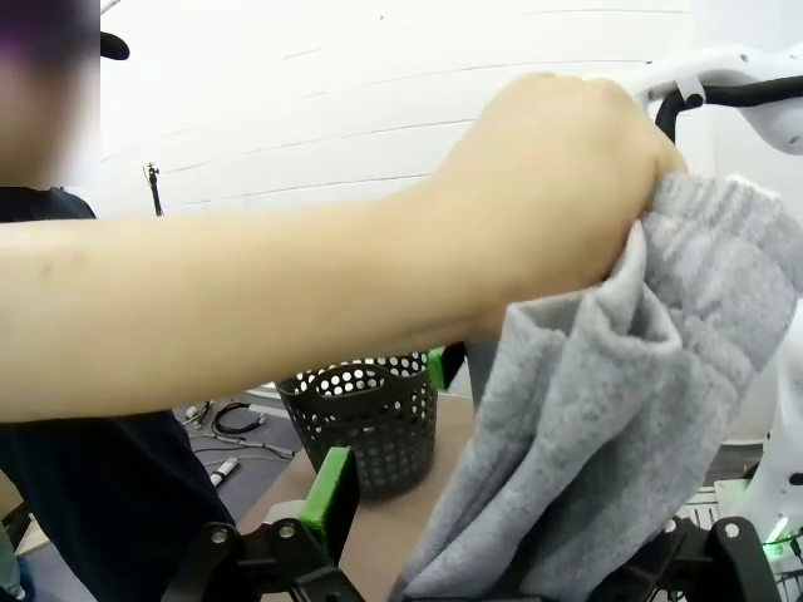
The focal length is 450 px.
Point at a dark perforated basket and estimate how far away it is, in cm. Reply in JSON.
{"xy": [374, 406], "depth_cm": 55.5}
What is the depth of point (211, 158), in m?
2.025
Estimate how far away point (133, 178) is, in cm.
223.1
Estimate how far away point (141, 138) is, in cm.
211.7
